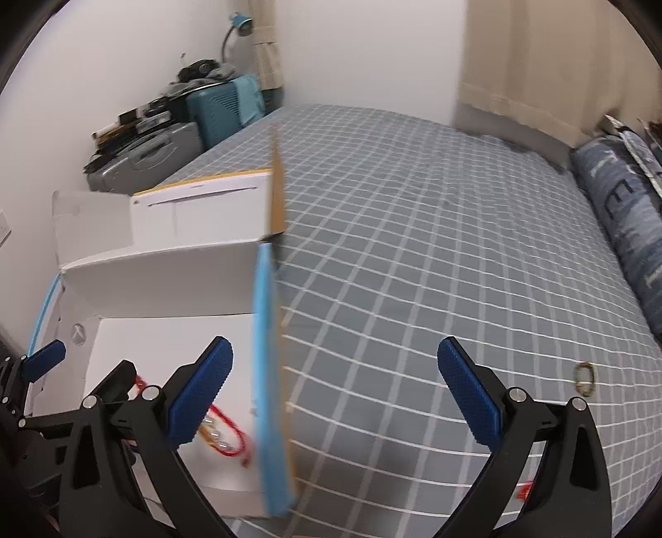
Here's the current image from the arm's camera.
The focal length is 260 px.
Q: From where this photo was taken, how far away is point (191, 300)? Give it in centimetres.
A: Around 28.2 cm.
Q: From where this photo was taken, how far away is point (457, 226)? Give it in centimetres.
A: Around 48.7 cm.
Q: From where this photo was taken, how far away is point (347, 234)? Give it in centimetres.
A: Around 45.1 cm.
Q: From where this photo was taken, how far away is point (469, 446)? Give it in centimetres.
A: Around 19.9 cm.
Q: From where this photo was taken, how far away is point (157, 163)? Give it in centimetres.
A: Around 65.7 cm.
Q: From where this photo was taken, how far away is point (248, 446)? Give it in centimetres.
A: Around 20.4 cm.
